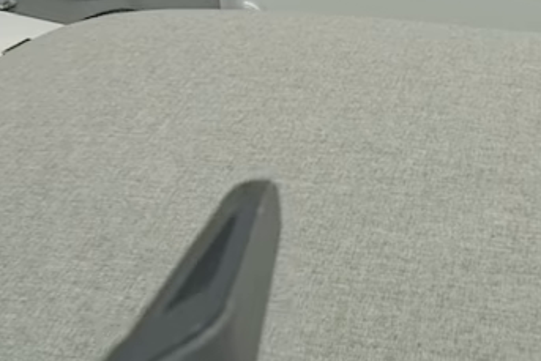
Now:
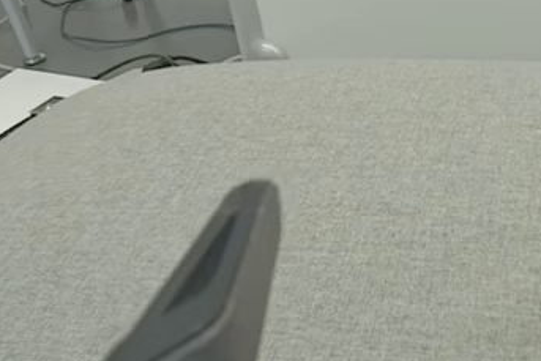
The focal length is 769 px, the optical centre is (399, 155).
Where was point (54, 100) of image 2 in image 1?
[26, 41]
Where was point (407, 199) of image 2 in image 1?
[390, 141]
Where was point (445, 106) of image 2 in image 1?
[429, 61]
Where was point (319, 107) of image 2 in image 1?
[306, 54]
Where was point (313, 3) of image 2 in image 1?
out of view
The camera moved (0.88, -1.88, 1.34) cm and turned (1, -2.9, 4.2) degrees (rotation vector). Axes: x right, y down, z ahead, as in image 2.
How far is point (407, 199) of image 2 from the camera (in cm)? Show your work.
In image 1: (390, 141)
Lens distortion: small
With the camera's turn undone = (390, 141) rotated by (-1, 2.9, -4.2) degrees = (428, 154)
Shift in y = 154 − 199 = -45 px
Pixels from centre = 154 − 155 = -1 px
Depth = (focal length × move down − pixels from centre × move ahead) ÷ shift = (769 × (-1.88) − (-1) × 1.34) ÷ (-45) = (-1445.72 − (-1.34)) ÷ (-45) = -1444.38 ÷ (-45) = 32.1 cm
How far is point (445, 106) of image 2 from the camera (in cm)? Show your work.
In image 1: (429, 61)
Lens distortion: small
With the camera's turn undone = (429, 61) rotated by (-1, 2.9, -4.2) degrees = (461, 71)
Shift in y = 71 − 106 = -35 px
Pixels from centre = 71 − 155 = -84 px
Depth = (focal length × move down − pixels from centre × move ahead) ÷ shift = (769 × (-1.88) − (-84) × 1.34) ÷ (-35) = (-1445.72 − (-112.56)) ÷ (-35) = -1333.16 ÷ (-35) = 38.1 cm
